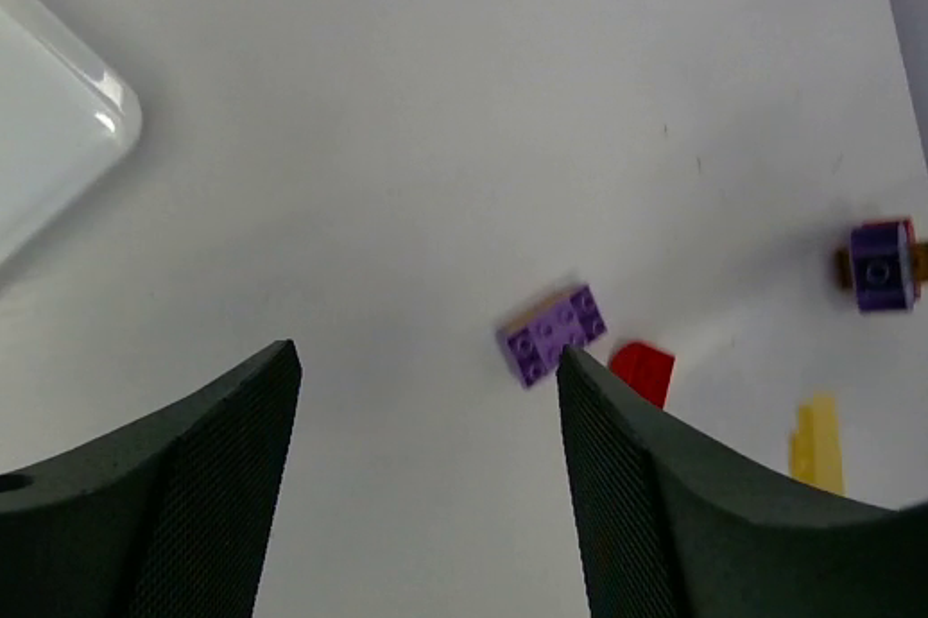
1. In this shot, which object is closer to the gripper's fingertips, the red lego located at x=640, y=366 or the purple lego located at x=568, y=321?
purple lego
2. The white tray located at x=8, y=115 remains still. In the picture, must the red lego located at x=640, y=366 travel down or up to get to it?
up
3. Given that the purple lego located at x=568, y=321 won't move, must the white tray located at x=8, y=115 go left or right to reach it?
right
